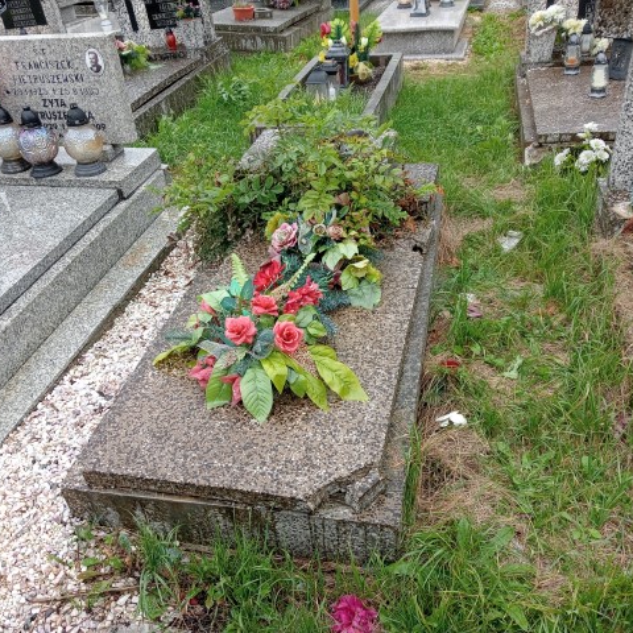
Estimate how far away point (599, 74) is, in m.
4.090
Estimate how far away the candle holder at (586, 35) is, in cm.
446.5
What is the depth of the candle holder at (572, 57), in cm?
435.1
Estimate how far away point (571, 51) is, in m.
4.304
